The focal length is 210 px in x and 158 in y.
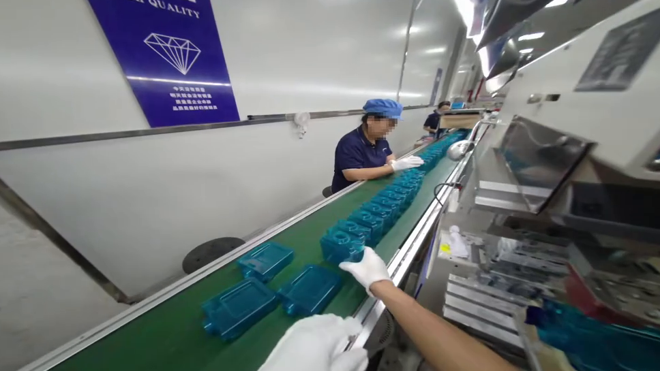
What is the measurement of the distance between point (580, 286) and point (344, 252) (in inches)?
13.68

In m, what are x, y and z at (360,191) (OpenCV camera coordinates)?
(0.159, 0.043, 1.103)

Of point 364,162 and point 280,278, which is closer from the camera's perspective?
point 280,278

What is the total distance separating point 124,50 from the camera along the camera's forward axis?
0.836m

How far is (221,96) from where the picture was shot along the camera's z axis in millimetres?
1211

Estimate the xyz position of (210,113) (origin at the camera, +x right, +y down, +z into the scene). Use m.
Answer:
(-0.687, -0.549, 1.202)

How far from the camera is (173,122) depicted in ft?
3.560

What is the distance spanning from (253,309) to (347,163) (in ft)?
3.241

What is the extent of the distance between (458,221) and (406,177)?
0.349 meters

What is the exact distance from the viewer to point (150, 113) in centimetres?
99.8

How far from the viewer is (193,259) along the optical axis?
118.0 cm

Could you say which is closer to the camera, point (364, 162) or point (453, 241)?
point (453, 241)

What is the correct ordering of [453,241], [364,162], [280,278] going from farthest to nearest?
[364,162] > [453,241] > [280,278]

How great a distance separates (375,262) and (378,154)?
1.093 metres

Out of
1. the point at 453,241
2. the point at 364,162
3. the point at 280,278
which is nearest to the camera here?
the point at 280,278

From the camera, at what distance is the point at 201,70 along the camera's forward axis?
1.087 m

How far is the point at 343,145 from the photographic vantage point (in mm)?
1247

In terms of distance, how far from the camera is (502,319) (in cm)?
37.0

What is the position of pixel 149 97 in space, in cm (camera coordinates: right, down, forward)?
(-84.7, -54.8, 97.0)

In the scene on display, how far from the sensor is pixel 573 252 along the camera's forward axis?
296 mm

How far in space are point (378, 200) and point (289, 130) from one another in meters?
1.477

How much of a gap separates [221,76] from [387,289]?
1493 mm
